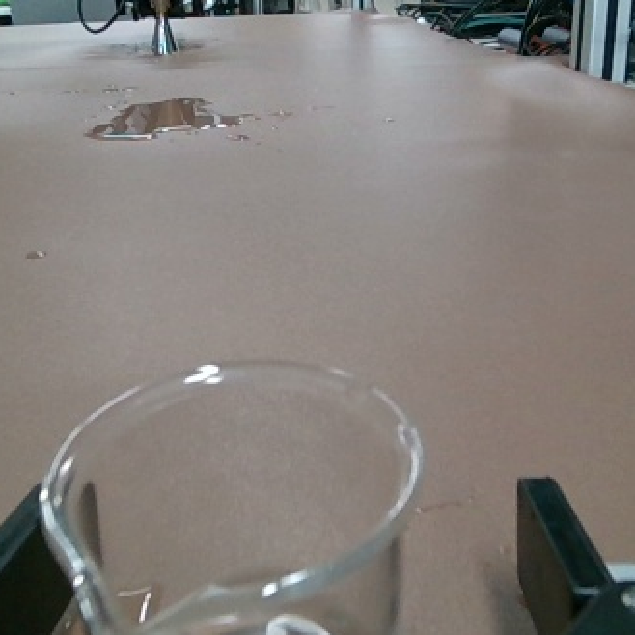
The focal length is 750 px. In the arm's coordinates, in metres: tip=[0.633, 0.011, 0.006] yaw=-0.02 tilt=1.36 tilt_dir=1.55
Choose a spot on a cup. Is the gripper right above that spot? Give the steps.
Cup: at (234, 512)
Where the gripper would land: (302, 531)
Offset right in the image: about -0.016 m
Offset up in the image: about 0.006 m
Image right, in the arm's axes = (cos(yaw), sin(yaw)) = (cos(-0.02), sin(-0.02)) = (1.000, -0.020)
Image up, in the arm's axes = (-sin(yaw), cos(yaw)) = (0.020, 1.000)
Move = offset right * image right + offset up * image up = -0.016 * (1.000, -0.020) + 0.006 * (0.020, 1.000) = (-0.016, 0.006) m
Goal = tip + move = (0.633, 0.011) + (-0.016, 0.006) = (0.617, 0.017) m
Length of the move = sqrt((-0.016)^2 + 0.006^2) = 0.017 m
Lined up (within 0.02 m)? 0.017 < 0.02, so yes
